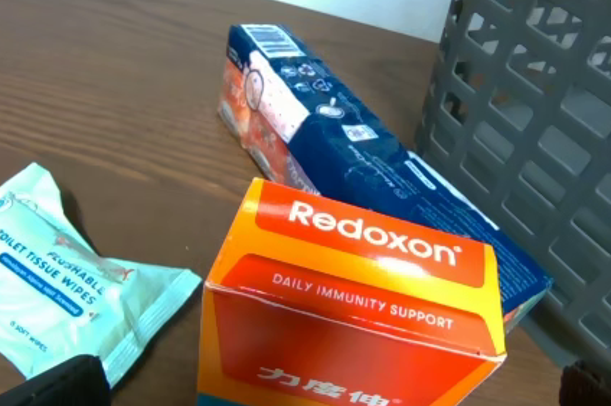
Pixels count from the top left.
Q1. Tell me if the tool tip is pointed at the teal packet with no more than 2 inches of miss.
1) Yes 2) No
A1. 2)

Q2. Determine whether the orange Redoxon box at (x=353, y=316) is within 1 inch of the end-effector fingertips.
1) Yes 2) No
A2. 1)

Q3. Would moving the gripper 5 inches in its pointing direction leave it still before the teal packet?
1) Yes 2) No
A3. 2)

